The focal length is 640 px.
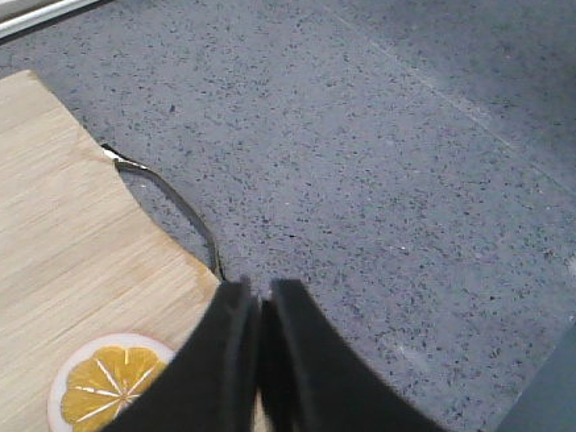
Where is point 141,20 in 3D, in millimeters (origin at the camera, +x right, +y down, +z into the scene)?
(-98, -132, 425)

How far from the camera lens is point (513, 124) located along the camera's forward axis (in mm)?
437

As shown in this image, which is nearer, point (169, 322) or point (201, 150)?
point (169, 322)

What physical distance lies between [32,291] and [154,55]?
0.601 feet

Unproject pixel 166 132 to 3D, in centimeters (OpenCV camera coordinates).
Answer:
(-7.2, -4.9, 37.6)

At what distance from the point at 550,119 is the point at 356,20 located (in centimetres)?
15.1

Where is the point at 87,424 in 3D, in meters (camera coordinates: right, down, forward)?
(-0.080, 0.083, 0.261)

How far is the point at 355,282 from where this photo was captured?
13.64 inches

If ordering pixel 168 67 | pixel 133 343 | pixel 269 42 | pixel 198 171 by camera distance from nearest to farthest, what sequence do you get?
pixel 133 343, pixel 198 171, pixel 168 67, pixel 269 42

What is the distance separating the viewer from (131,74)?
0.396m

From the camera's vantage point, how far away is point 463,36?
1.577 feet

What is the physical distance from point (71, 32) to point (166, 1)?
71 millimetres

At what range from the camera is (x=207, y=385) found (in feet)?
0.274

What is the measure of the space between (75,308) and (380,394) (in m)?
0.235

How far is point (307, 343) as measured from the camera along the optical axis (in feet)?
0.319

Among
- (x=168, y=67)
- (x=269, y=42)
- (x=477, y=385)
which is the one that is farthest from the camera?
(x=269, y=42)

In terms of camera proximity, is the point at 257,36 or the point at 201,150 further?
the point at 257,36

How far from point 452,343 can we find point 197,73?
0.728 feet

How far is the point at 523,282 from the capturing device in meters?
0.368

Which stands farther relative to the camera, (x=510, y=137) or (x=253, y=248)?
(x=510, y=137)

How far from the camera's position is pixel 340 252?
0.355 m

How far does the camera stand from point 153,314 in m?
0.297

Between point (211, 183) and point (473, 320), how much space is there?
15.8 cm
